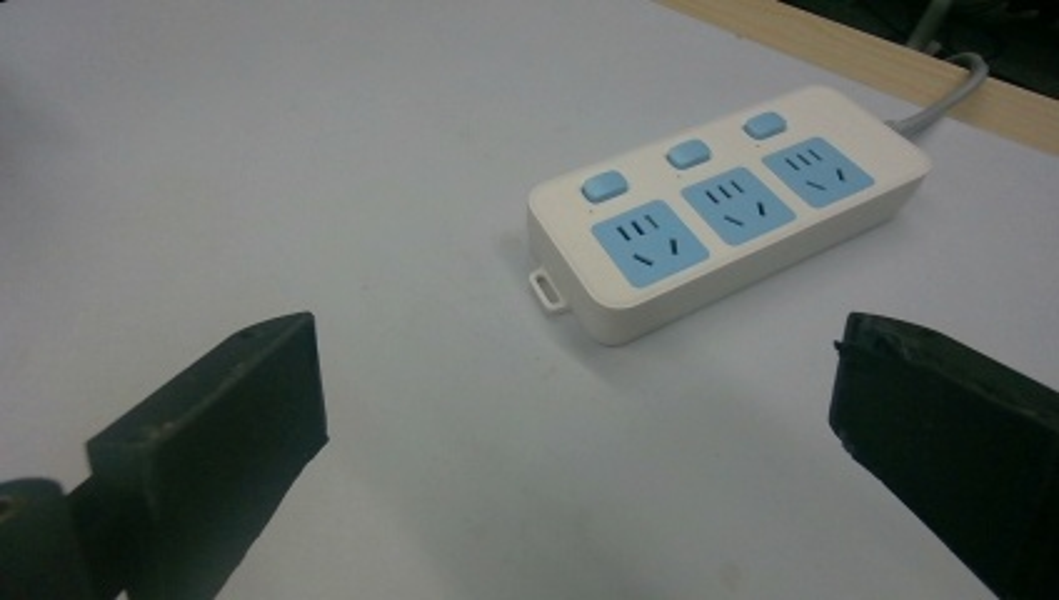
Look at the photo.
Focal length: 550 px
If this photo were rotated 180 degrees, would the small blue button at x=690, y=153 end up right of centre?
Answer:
No
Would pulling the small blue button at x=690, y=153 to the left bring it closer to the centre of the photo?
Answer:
Yes
